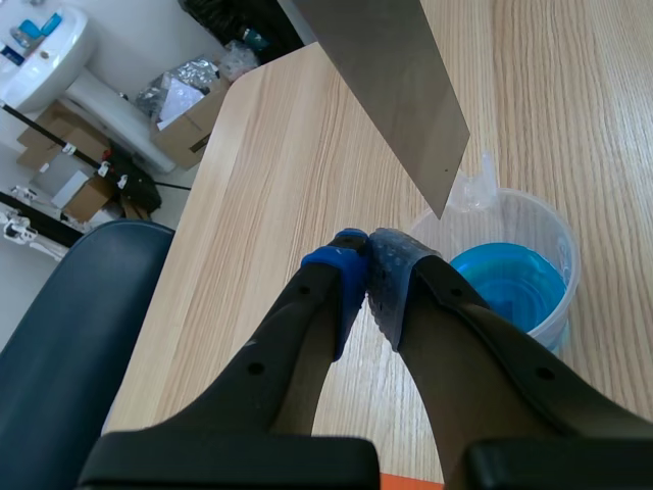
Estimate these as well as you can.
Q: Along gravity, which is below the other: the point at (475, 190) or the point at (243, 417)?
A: point at (475, 190)
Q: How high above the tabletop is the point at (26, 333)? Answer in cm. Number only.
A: 6.7
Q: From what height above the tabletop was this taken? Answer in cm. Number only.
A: 27.8
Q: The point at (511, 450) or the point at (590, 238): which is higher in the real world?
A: point at (511, 450)
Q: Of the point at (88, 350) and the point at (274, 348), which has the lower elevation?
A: point at (88, 350)
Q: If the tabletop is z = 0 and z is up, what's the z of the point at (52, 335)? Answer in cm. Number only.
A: 4.9
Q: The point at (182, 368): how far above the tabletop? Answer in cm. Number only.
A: 0.0
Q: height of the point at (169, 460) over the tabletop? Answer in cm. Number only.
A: 24.4
